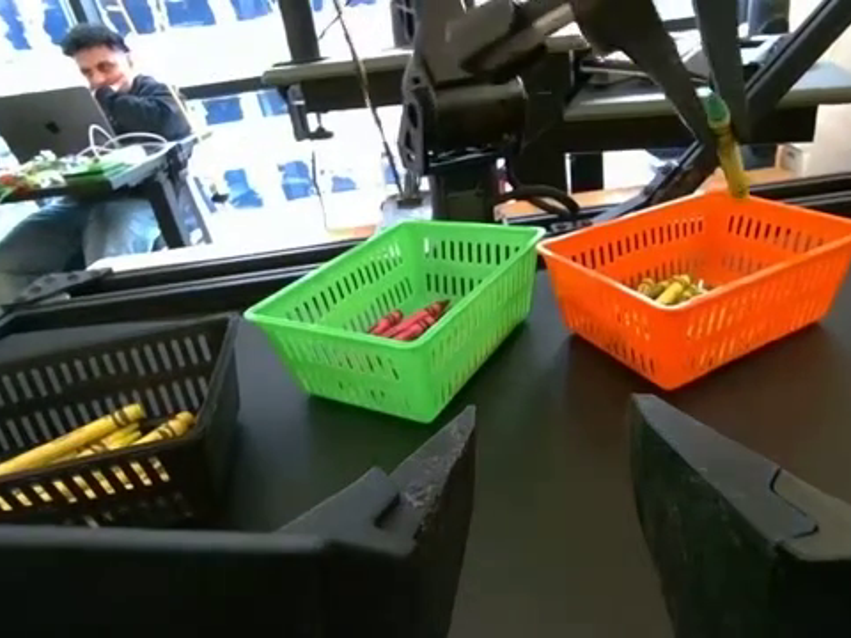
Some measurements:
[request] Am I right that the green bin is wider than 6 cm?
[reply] Yes.
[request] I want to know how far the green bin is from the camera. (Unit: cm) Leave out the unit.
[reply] 39.5
